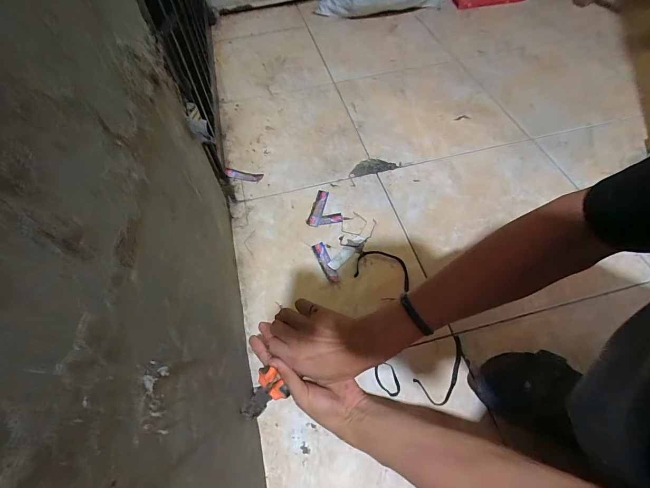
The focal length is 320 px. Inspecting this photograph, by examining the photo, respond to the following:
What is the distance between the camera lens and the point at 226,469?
333mm

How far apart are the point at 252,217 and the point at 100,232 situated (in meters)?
0.51

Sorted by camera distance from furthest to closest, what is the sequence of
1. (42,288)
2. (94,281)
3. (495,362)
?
1. (495,362)
2. (94,281)
3. (42,288)

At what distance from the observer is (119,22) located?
0.30m

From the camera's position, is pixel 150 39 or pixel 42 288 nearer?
pixel 42 288

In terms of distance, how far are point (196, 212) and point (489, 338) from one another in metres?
0.50

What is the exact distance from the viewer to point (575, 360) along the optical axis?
1.622 ft

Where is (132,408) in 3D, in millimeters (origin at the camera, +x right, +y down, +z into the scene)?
(-121, 103, 202)

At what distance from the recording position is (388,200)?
2.305 feet

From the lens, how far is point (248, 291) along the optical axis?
24.17 inches

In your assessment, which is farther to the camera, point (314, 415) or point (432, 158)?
point (432, 158)

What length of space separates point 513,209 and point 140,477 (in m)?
0.71

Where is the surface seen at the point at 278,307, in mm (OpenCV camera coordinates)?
(-85, 116, 587)

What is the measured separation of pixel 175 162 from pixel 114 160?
0.15 meters

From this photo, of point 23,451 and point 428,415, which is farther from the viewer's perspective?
point 428,415

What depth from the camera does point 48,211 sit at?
165mm

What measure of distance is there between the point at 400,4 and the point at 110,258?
1.43m

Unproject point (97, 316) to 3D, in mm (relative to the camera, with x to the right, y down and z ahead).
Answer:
(-132, 42, 188)

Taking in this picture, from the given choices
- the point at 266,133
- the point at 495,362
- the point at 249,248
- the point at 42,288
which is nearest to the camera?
the point at 42,288

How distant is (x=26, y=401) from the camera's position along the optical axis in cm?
13.2

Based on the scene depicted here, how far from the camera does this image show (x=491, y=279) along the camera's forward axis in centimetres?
35.5

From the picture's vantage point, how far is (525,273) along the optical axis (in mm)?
340

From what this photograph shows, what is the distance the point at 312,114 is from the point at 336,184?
270 millimetres
